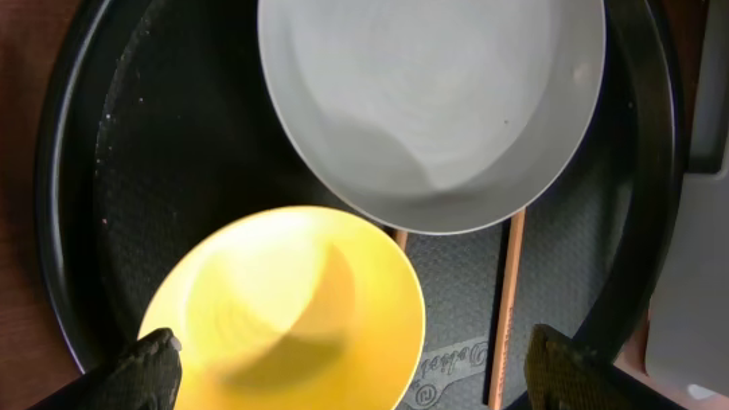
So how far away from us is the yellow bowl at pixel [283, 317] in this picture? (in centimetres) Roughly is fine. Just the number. 22
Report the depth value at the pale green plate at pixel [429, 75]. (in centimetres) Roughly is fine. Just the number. 23
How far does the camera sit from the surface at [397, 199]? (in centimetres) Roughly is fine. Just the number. 22
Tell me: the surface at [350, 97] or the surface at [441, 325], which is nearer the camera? surface at [350, 97]
